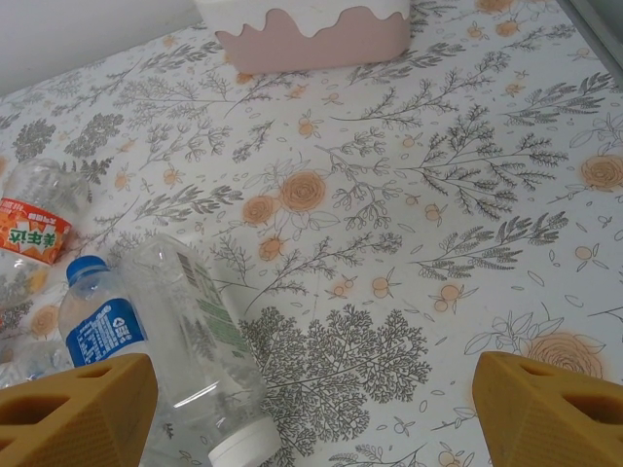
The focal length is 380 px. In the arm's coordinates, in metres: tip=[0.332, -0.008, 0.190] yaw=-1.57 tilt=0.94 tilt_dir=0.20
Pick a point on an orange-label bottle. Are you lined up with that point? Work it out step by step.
Orange-label bottle: at (33, 233)
Spot straight below the gripper: (385, 401)
Offset right in the image ≈ -0.280 m
Offset up in the image ≈ 0.132 m
Image right, in the arm's axes = (cos(yaw), sin(yaw)) = (cos(-1.57), sin(-1.57)) = (0.001, -1.000)
Image up, in the arm's axes = (-sin(yaw), cos(yaw)) = (1.000, 0.001)
Move = offset right × image right + offset up × image up = -0.280 × (0.001, -1.000) + 0.132 × (1.000, 0.001) = (0.132, 0.280) m
Target = tip + move = (0.332, -0.008) + (0.132, 0.280) = (0.464, 0.272) m
Length of the move = √(0.132² + 0.280²) = 0.310 m
Lined up (within 0.02 m)? 0.310 ≥ 0.02, so no
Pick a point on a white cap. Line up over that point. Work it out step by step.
White cap: at (251, 445)
Spot straight below the gripper: (385, 401)
Offset right in the image ≈ -0.070 m
Offset up in the image ≈ -0.023 m
Image right, in the arm's axes = (cos(yaw), sin(yaw)) = (cos(-1.57), sin(-1.57)) = (0.001, -1.000)
Image up, in the arm's axes = (-sin(yaw), cos(yaw)) = (1.000, 0.001)
Move = offset right × image right + offset up × image up = -0.070 × (0.001, -1.000) + (-0.023) × (1.000, 0.001) = (-0.023, 0.070) m
Target = tip + move = (0.332, -0.008) + (-0.023, 0.070) = (0.309, 0.062) m
Length of the move = √((-0.023)² + 0.070²) = 0.074 m
Lined up to begin with (within 0.02 m)? 0.074 ≥ 0.02, so no
